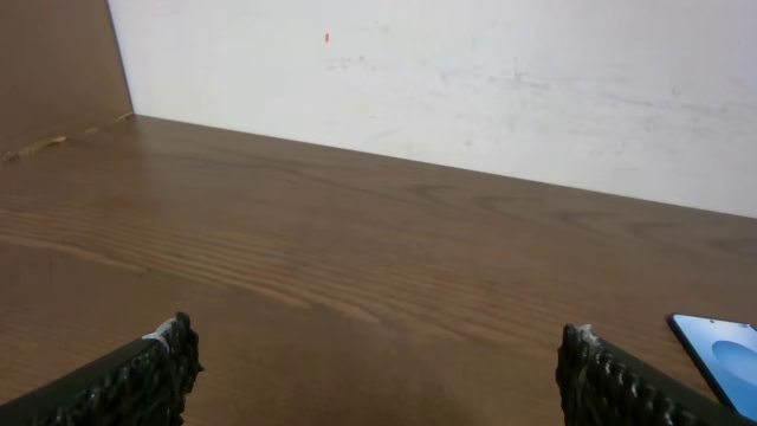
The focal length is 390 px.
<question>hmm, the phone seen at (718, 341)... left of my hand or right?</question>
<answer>right</answer>
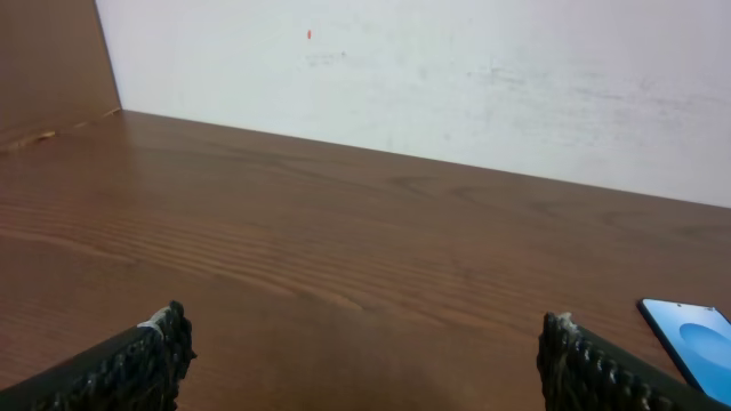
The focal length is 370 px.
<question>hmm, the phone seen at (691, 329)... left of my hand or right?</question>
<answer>right</answer>
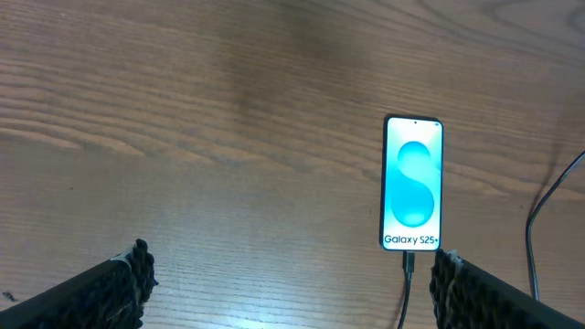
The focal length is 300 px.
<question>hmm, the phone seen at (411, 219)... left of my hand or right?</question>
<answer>right</answer>
